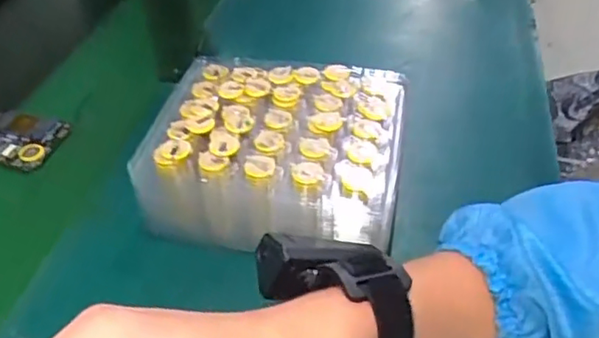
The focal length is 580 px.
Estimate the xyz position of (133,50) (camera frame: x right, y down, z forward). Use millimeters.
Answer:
(-156, -111, 544)

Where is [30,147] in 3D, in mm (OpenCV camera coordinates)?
(-237, -18, 507)

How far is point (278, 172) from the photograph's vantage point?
370mm

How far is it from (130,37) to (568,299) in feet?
1.407

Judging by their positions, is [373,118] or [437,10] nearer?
[373,118]

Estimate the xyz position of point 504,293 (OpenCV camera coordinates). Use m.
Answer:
(0.101, 0.061, 0.293)

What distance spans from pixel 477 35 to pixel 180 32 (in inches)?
12.46

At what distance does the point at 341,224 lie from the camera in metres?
0.371

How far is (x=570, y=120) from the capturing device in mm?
693

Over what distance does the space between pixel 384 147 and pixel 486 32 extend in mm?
312

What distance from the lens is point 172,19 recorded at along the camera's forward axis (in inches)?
20.26

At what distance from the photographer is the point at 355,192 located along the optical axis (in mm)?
360

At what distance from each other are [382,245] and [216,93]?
165mm

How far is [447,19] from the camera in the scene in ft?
2.125

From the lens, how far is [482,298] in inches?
11.56

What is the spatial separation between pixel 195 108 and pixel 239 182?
0.251 ft

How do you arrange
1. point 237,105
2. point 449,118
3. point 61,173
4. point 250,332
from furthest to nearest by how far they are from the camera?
point 449,118 > point 61,173 > point 237,105 > point 250,332

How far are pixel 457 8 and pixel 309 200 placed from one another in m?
0.399

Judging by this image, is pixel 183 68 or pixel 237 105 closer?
pixel 237 105

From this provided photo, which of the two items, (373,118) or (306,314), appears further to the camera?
(373,118)

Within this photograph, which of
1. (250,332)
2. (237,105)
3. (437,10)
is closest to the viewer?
(250,332)

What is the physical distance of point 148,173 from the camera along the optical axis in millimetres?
383

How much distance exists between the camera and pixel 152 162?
38.3 cm
